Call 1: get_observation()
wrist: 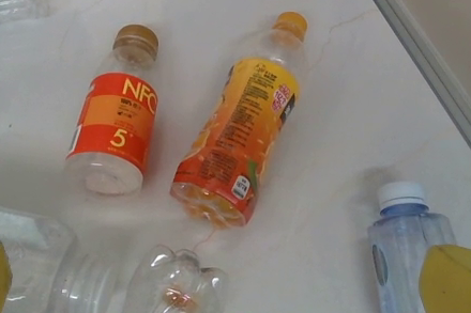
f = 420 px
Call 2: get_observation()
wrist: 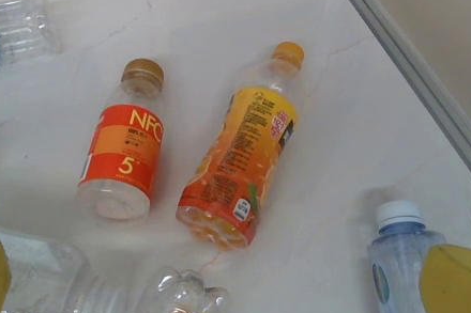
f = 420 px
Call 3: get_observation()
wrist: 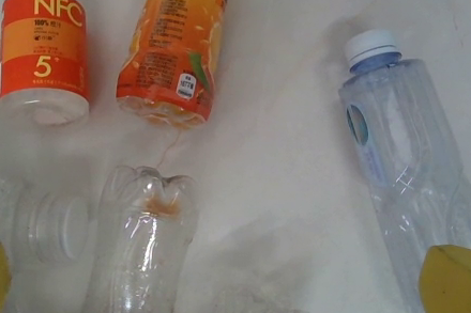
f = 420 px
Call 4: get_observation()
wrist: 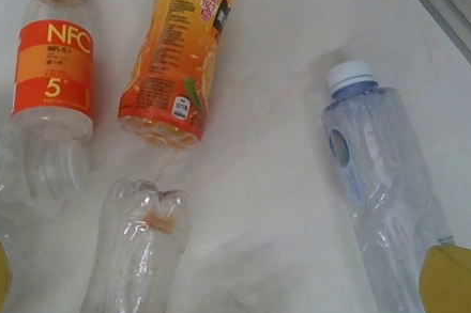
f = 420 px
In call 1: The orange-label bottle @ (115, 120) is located 0.227 m from the end effector's fingertips.
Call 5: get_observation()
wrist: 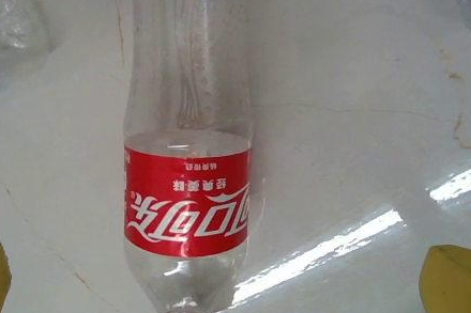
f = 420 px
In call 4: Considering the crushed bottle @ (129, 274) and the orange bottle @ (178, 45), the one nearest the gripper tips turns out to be the crushed bottle.
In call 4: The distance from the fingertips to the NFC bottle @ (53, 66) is 0.249 m.
